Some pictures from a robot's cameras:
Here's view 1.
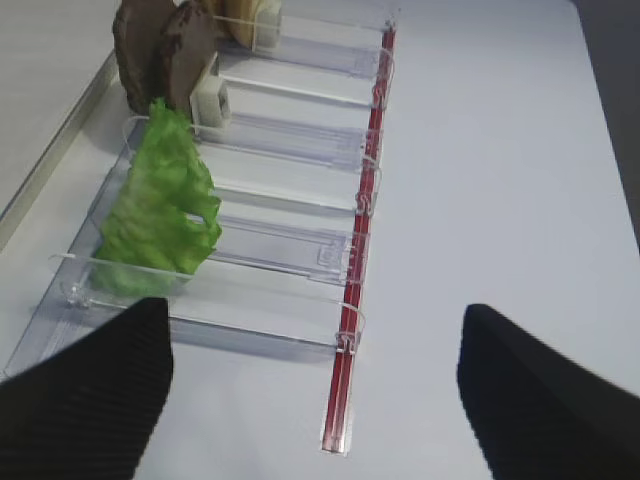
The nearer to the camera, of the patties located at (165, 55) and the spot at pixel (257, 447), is the spot at pixel (257, 447).
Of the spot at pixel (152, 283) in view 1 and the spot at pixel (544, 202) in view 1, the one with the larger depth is the spot at pixel (544, 202) in view 1.
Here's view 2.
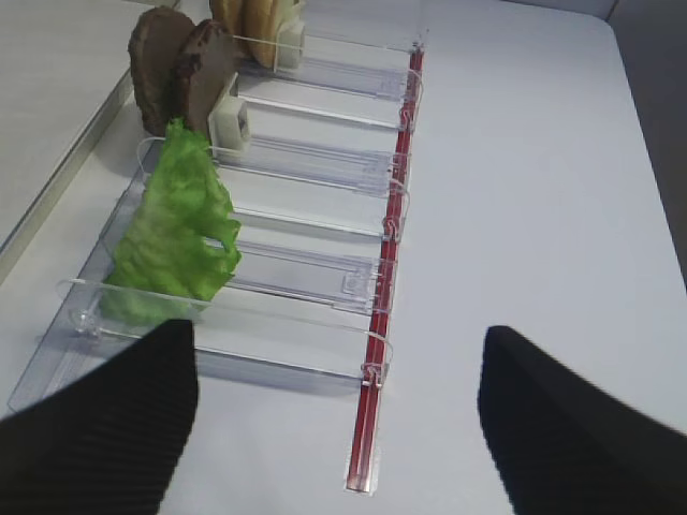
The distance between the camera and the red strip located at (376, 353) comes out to 31.3 cm.
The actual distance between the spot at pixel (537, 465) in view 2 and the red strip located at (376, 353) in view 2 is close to 22.3 cm.
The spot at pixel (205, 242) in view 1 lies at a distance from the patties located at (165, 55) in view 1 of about 12.6 cm.
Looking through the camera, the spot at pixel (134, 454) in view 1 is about 10.2 cm away.
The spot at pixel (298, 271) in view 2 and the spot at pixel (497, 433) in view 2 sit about 24.2 cm from each other.
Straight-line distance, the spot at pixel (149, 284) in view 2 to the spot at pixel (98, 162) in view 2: 14.2 cm.
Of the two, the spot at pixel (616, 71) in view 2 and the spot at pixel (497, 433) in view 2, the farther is the spot at pixel (616, 71) in view 2.
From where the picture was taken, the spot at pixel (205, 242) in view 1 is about 27.9 cm away.
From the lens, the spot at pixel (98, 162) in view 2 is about 38.6 cm away.
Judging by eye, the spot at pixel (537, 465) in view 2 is 9.2 cm from the camera.
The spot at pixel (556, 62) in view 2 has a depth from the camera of 51.3 cm.
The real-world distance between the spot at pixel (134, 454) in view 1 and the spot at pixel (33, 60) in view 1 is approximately 42.6 cm.
